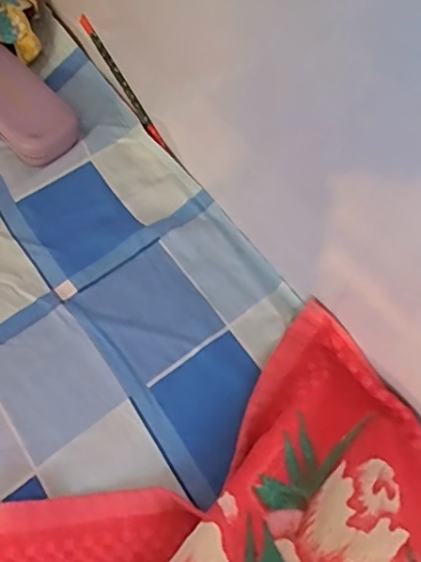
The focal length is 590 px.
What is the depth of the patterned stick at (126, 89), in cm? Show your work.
Edges: (79, 15), (163, 148)
Real size ≈ 16.0 cm
Size in the image = sqrt((163 - 79)^2 + (148 - 15)^2) = 157 px
Distance = focal length * real size / size in the image = 590 * 16.0 / 157 = 60.1 cm
